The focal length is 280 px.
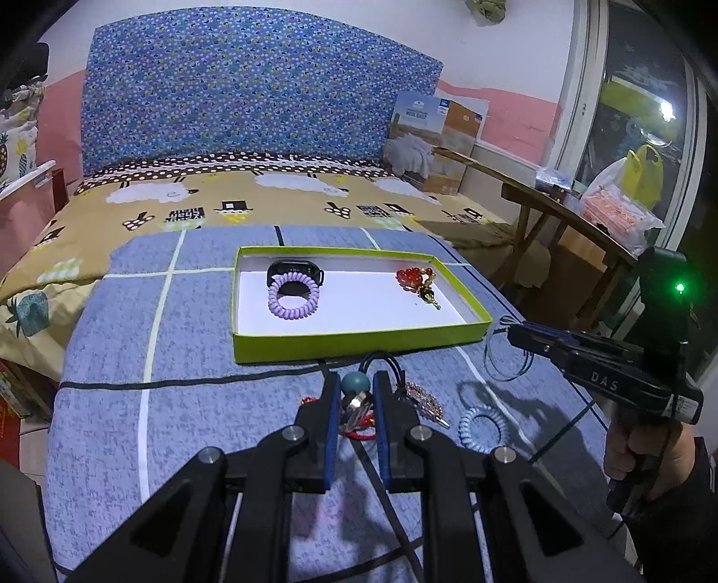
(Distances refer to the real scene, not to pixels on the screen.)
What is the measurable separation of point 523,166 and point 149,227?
154.4 cm

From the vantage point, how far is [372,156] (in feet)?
4.759

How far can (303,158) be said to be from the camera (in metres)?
1.242

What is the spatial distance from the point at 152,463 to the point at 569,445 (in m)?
0.378

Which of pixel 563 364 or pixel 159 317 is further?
pixel 159 317

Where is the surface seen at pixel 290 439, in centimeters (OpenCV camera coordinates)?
(-1.8, 3.7, 7.0)

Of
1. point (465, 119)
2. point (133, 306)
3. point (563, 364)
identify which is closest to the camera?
point (563, 364)

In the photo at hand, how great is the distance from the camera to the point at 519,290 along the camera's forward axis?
1.092 metres

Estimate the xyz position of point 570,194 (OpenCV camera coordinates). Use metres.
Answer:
(0.693, -0.367, 0.631)

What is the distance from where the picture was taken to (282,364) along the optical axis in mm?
227

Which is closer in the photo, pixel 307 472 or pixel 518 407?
pixel 307 472

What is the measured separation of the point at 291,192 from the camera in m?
0.837

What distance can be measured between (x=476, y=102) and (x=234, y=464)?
1858 millimetres

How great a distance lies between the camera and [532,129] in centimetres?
98.1

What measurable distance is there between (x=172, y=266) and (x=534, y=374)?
0.476 m

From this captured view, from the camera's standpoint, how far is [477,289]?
0.419 m

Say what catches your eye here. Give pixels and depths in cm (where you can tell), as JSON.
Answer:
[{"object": "green tray", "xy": [355, 348], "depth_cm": 24.2}, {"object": "yellow sheep-print sheet", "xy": [269, 202], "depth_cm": 72.2}, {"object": "teal bead", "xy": [356, 382], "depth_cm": 12.0}, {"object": "purple coil band", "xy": [294, 298]}, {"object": "blue patterned headboard", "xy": [251, 99], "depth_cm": 95.3}, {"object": "black band", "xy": [298, 267]}]

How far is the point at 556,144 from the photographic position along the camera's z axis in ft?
3.082
